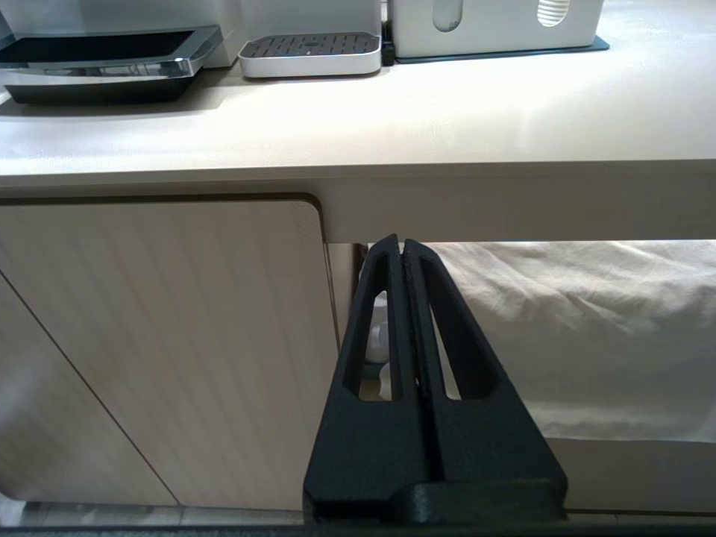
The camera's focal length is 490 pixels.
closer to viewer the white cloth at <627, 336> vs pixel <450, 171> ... pixel <450, 171>
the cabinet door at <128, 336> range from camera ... 669 millimeters
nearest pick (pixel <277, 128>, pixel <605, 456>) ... pixel <277, 128>
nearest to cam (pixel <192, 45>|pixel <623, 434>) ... pixel <192, 45>
